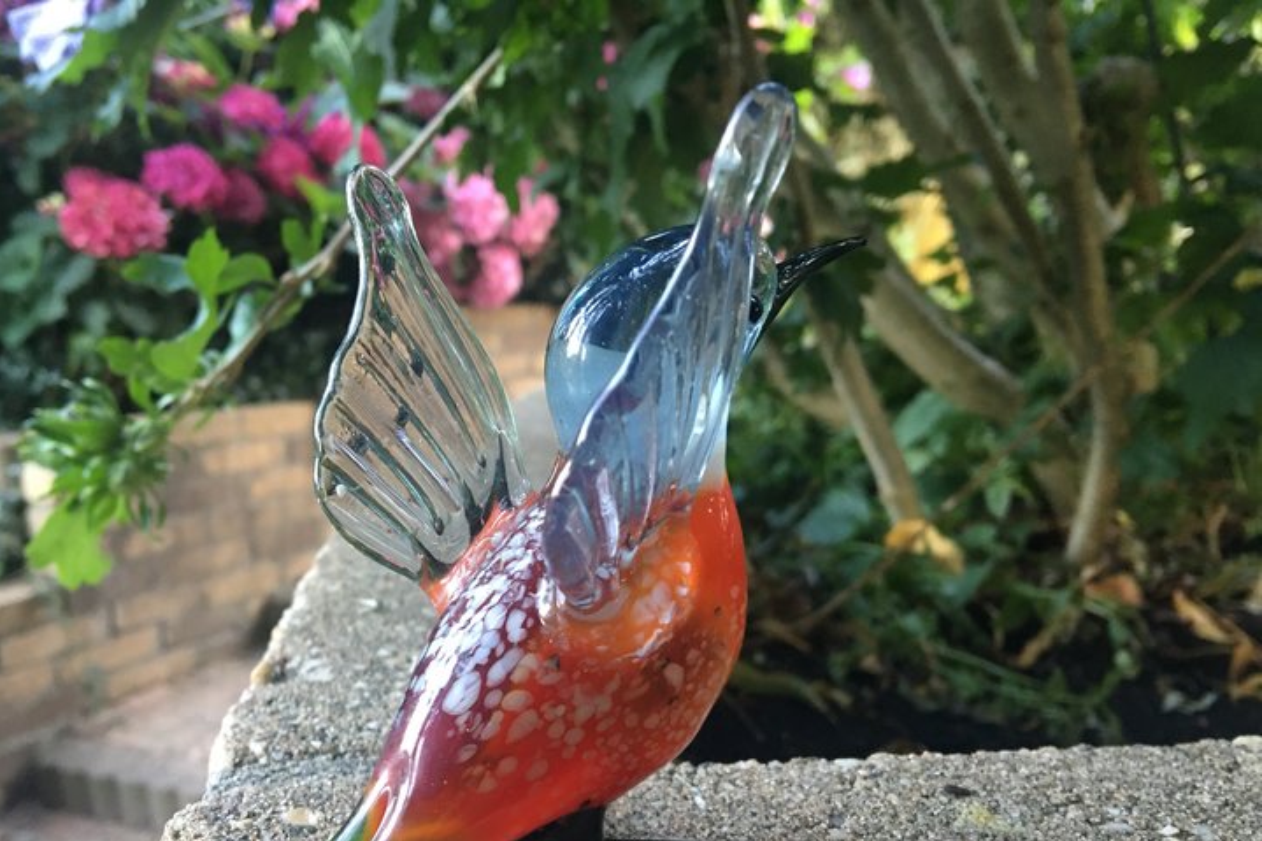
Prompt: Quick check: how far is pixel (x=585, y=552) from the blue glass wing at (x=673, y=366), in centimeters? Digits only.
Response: 2.5

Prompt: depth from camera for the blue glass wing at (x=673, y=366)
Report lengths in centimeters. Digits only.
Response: 19.3

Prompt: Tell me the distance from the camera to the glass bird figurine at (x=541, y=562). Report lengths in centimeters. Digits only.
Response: 21.3

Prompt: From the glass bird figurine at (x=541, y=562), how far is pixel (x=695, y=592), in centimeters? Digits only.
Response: 2.1

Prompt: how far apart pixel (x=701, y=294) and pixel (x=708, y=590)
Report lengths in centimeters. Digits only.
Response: 4.4

